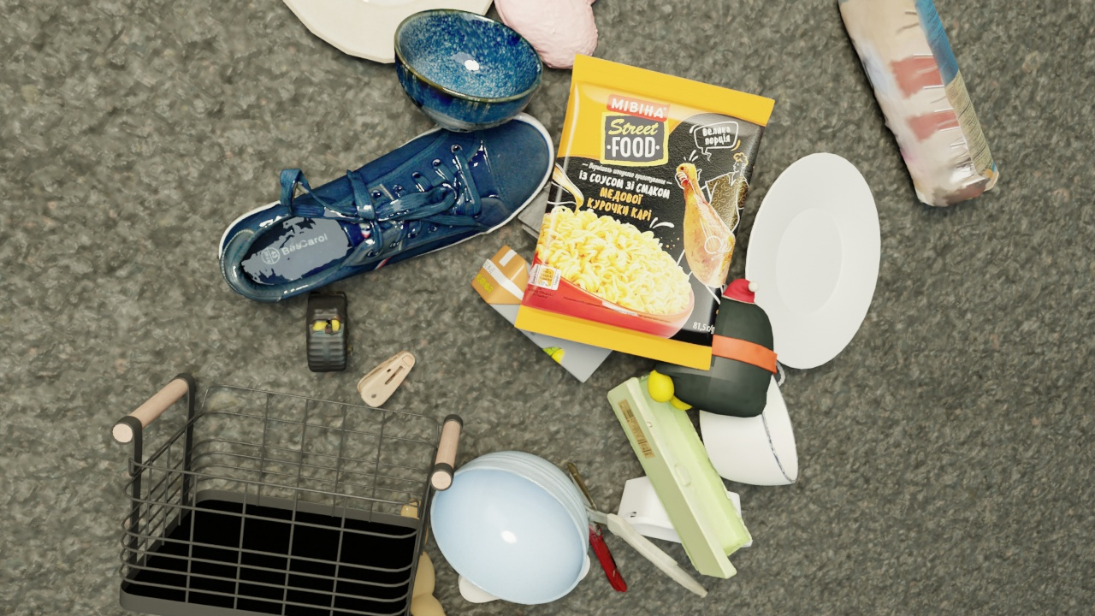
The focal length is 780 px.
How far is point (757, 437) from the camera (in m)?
0.720
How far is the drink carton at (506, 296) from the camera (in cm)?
70.7
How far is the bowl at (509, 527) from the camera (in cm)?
73.5
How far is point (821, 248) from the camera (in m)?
0.759
